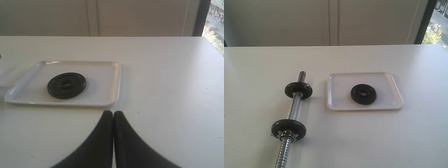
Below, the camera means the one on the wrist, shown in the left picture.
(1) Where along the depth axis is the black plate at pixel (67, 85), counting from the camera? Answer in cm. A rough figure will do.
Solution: 43
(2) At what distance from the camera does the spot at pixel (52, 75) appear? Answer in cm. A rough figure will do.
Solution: 51
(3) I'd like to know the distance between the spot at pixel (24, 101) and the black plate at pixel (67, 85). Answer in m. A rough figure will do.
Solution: 0.10
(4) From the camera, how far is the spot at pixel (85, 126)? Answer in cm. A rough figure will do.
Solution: 34
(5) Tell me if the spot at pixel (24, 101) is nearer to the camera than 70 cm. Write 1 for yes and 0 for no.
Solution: 1
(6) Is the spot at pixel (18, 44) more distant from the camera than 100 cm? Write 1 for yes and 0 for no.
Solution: 0
